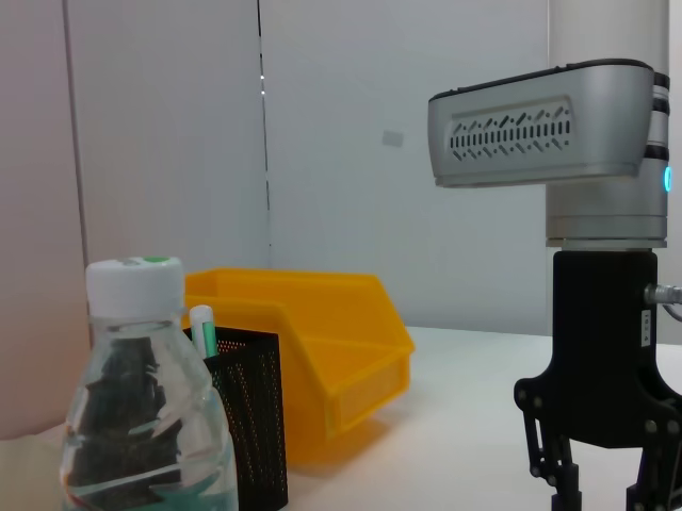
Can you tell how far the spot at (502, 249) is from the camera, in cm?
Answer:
86.2 cm.
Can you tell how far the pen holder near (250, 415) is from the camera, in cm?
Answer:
38.0 cm.
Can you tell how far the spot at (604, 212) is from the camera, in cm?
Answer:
25.7 cm.
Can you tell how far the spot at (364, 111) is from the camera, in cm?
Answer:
90.2 cm.
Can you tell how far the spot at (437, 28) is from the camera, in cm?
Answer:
85.5 cm.
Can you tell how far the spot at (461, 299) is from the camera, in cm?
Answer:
88.7 cm.
